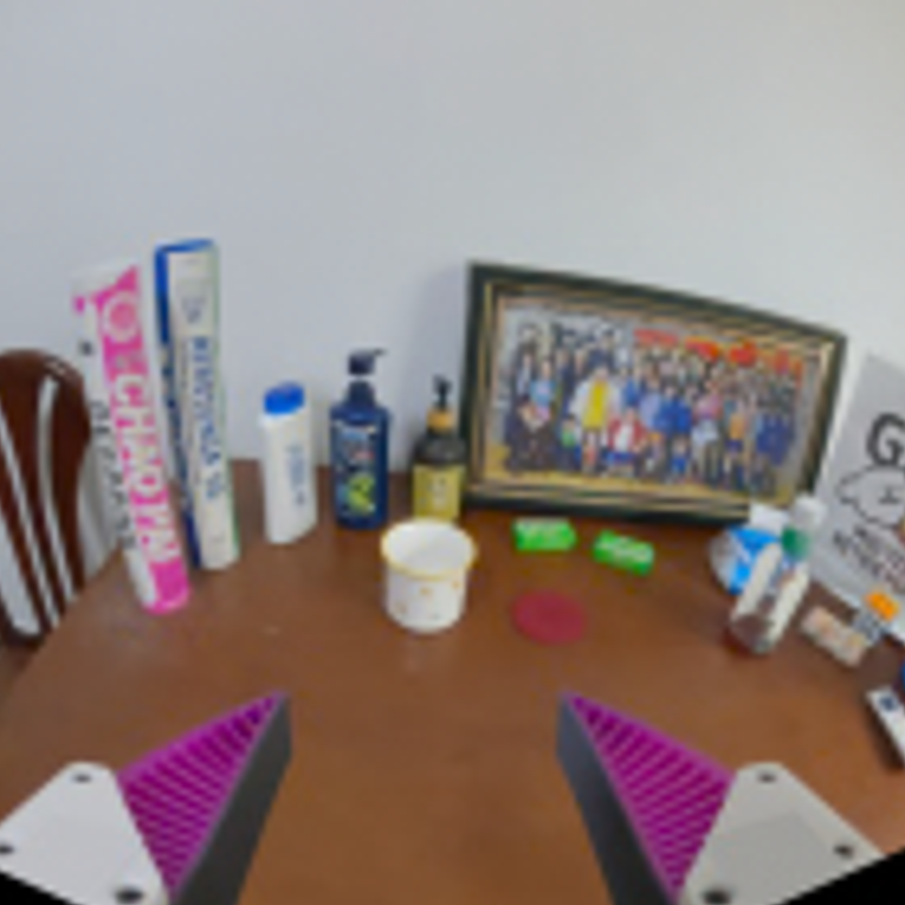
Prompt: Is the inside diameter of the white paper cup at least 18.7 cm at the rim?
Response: No.

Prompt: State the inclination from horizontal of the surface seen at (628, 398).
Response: 77 degrees.

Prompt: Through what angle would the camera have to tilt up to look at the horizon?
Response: 28 degrees.

